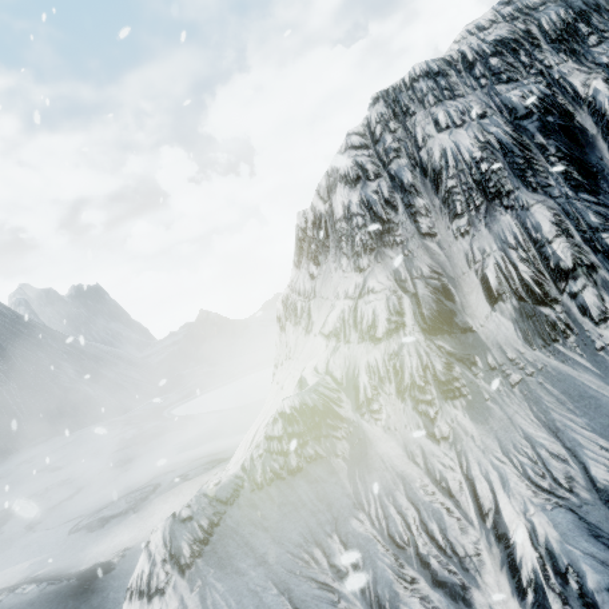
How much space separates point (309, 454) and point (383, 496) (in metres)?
0.71

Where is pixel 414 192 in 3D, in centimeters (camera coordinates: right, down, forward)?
(125, -128, 512)

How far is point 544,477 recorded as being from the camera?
287 centimetres

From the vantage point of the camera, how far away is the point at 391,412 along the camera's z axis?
12.1 ft

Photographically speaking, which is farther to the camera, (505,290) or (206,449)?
(206,449)

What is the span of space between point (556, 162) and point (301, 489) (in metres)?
4.13

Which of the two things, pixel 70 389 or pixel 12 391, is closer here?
pixel 12 391

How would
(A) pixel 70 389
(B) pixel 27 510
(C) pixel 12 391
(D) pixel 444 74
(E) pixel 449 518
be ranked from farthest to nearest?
(A) pixel 70 389
(C) pixel 12 391
(B) pixel 27 510
(D) pixel 444 74
(E) pixel 449 518

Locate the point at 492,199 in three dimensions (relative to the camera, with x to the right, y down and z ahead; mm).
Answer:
(1920, -1076, 4669)

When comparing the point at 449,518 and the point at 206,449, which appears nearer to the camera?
the point at 449,518

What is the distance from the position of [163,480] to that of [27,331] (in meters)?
20.9

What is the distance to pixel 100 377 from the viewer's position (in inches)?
905

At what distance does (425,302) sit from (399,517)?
2.00m

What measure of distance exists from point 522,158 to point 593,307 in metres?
1.85

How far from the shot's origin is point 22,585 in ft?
14.8

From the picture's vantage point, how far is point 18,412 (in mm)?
18295

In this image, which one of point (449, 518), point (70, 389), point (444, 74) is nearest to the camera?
point (449, 518)

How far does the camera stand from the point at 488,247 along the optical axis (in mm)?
4455

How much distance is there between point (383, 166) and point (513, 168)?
4.82 ft

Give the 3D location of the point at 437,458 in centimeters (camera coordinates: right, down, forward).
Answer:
(96, 114, 321)

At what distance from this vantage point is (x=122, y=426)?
45.3 ft

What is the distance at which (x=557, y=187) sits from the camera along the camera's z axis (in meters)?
4.55

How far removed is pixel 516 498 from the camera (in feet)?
8.98
